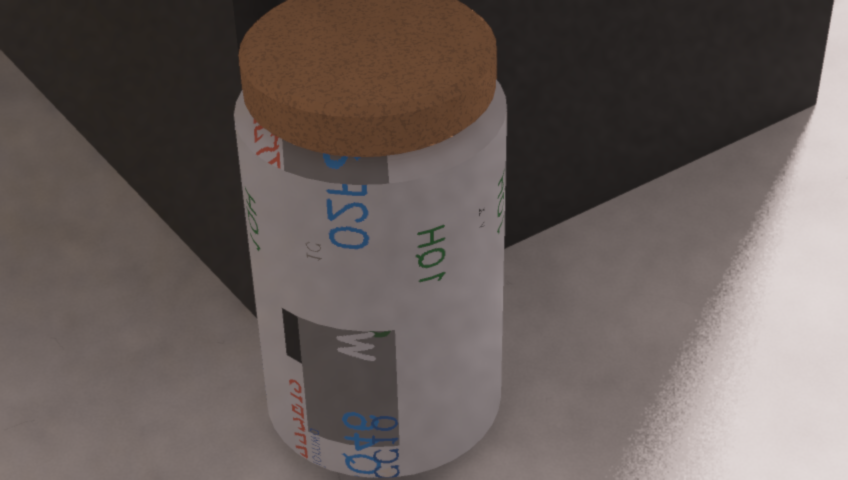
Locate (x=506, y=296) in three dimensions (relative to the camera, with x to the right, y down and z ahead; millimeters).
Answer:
(28, 19, 501)

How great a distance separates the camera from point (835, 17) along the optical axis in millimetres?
649

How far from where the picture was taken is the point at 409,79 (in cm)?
36.4

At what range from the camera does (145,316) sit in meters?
0.496

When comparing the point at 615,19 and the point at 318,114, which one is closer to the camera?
the point at 318,114

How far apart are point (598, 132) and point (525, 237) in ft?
0.149

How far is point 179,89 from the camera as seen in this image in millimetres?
470

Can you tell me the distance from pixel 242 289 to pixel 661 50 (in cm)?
16.9

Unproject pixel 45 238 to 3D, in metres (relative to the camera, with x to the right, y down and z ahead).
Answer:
(-0.137, -0.001, 0.531)

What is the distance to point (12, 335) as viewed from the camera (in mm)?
490

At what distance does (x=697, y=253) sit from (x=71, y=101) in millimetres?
248

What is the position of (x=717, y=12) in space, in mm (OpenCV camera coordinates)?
(105, -81, 526)

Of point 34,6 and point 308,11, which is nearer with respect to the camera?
point 308,11

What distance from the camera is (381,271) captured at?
38.1cm

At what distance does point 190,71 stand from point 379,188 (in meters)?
0.118

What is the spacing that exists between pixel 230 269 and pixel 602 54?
146mm

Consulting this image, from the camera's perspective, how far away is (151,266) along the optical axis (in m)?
0.518

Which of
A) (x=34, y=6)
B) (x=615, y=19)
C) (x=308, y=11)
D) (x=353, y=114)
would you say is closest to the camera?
(x=353, y=114)

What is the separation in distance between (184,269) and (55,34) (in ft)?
0.372

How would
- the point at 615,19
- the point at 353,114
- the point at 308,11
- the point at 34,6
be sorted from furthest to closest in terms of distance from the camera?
the point at 34,6 > the point at 615,19 > the point at 308,11 > the point at 353,114

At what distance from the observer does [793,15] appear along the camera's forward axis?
55.3 cm

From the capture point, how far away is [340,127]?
0.357m

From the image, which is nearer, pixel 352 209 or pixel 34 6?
pixel 352 209
